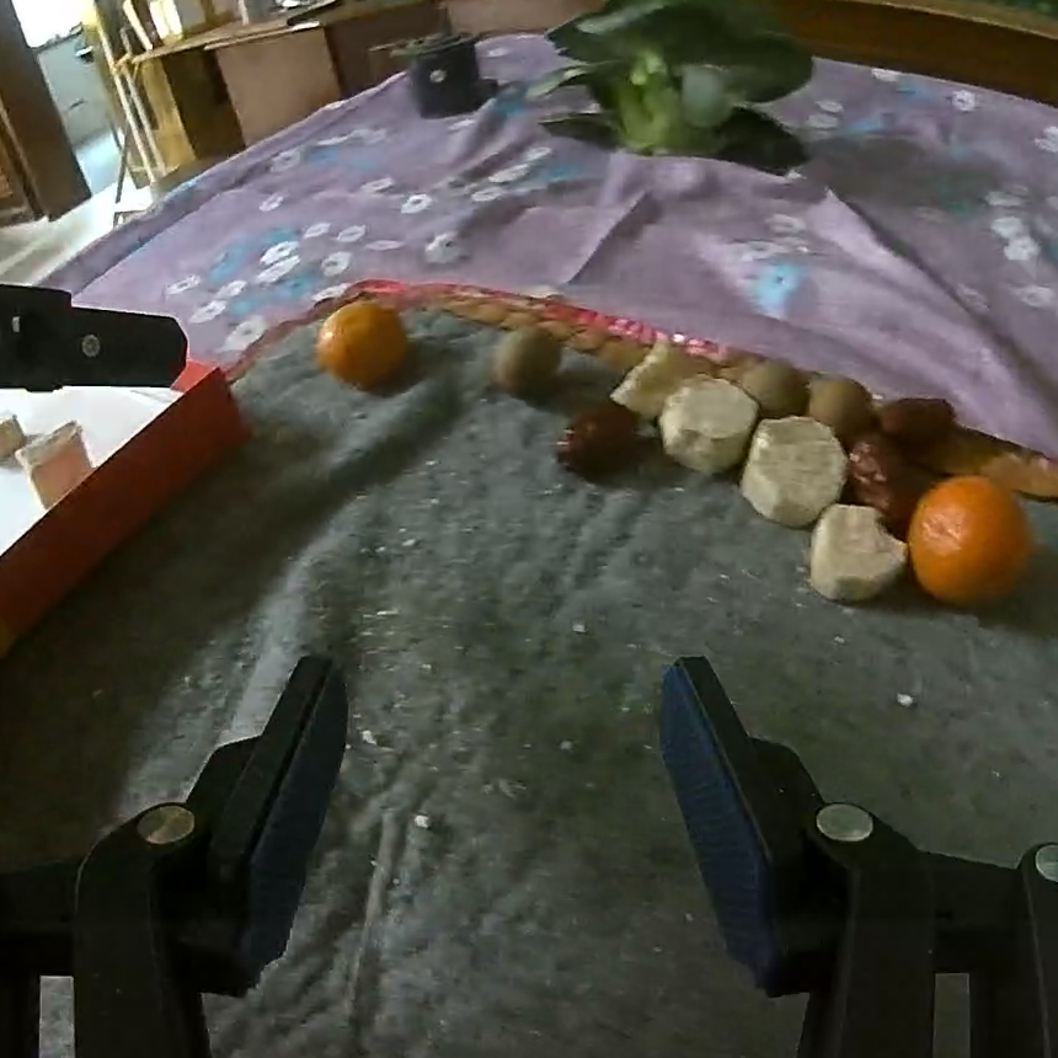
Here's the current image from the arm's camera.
Does moving the small orange located at (968,538) to where the large orange located at (363,345) is mean moving it farther from the camera or closer to the camera?
farther
Consider the small orange located at (968,538). Is the large orange located at (363,345) to its right or its left in the image?
left
With the small orange located at (968,538) as the fixed target, is the large orange located at (363,345) moved down or up in the image?
down
If the fingers spread to 7.8 centimetres, is the large orange located at (363,345) too wide for them?
no
